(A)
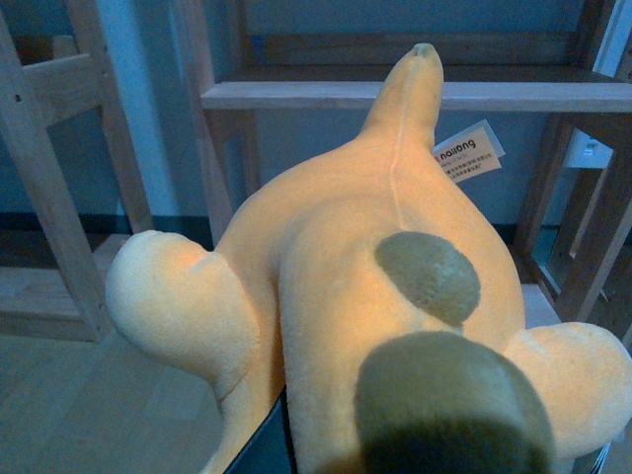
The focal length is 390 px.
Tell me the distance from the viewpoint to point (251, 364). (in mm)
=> 120
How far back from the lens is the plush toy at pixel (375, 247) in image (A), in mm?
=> 73
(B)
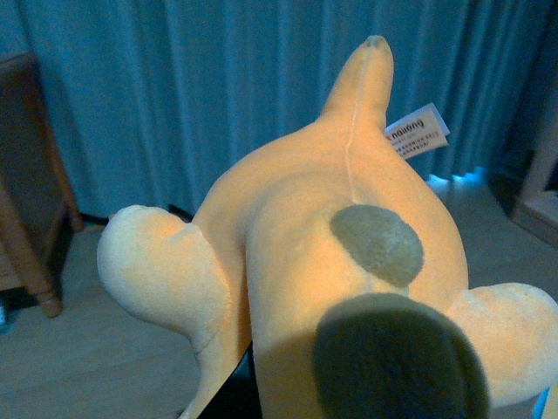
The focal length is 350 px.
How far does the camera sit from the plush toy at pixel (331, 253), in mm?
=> 67
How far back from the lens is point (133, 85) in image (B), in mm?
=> 850
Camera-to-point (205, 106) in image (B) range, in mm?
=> 910
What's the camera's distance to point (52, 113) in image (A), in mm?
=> 656
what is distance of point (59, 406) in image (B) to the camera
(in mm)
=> 611
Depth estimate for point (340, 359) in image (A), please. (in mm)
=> 64
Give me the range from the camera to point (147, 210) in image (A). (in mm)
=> 942
